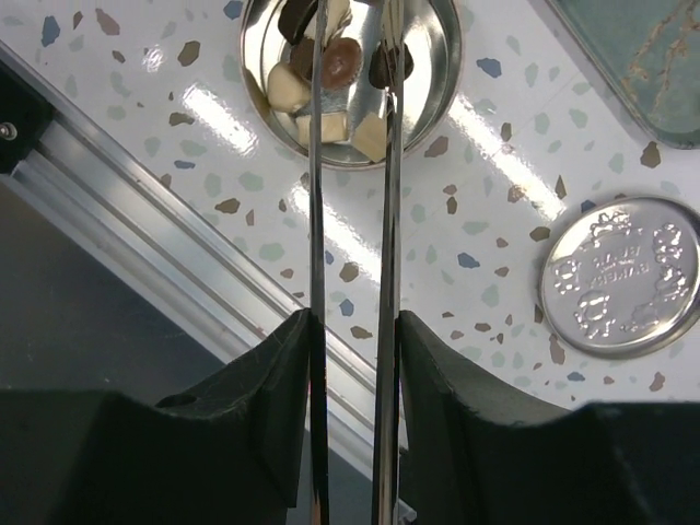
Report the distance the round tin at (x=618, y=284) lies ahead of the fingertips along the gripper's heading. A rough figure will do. About 13 cm.
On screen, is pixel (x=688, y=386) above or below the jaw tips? In the image, pixel (x=688, y=386) is below the jaw tips.
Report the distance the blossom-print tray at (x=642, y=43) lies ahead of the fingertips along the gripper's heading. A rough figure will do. About 23 cm.
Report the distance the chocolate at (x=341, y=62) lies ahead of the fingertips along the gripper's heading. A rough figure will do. About 20 cm.
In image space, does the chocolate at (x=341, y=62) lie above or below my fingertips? The chocolate at (x=341, y=62) appears above the fingertips in the picture.
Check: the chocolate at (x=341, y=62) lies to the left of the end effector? Yes
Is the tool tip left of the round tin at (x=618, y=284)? Yes
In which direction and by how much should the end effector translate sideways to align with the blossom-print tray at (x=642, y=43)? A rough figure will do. My estimate is 20 cm to the right.
